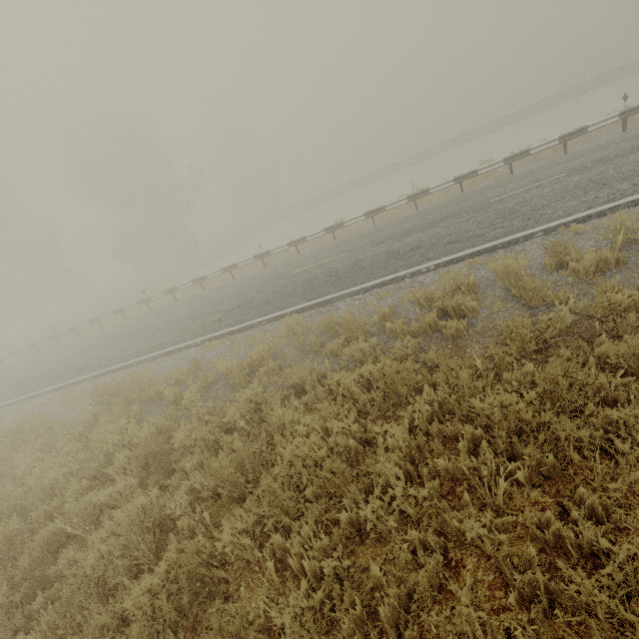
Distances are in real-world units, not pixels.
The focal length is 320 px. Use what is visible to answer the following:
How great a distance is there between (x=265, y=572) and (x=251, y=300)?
9.43m

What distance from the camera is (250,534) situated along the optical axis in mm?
3820

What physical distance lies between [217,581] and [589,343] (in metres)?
5.42

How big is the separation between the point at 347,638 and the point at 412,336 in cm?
435

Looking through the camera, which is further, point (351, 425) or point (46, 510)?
point (46, 510)

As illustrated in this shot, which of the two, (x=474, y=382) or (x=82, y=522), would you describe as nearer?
(x=474, y=382)

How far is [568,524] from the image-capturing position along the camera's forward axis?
9.14 ft

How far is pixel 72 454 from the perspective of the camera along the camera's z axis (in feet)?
22.4

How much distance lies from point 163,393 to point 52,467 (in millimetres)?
2418

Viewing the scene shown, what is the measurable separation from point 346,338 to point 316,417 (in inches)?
92.6

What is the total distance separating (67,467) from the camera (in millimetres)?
6527

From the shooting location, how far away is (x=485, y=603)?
255cm

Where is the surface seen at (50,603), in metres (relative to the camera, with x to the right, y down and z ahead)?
(-3.52, 3.71, 4.18)

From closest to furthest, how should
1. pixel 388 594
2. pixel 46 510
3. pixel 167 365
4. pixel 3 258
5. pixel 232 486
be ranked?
1. pixel 388 594
2. pixel 232 486
3. pixel 46 510
4. pixel 167 365
5. pixel 3 258

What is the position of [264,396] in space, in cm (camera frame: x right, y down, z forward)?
(-109, 152, 629)

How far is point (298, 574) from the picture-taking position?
3023 mm

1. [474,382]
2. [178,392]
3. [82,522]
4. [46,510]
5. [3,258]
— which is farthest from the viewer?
[3,258]

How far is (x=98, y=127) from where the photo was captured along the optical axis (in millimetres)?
30656

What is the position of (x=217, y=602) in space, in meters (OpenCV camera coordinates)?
(-1.08, 2.98, 3.37)

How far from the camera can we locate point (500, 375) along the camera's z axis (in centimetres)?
455

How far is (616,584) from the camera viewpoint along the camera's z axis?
7.77ft

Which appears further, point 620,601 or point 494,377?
point 494,377
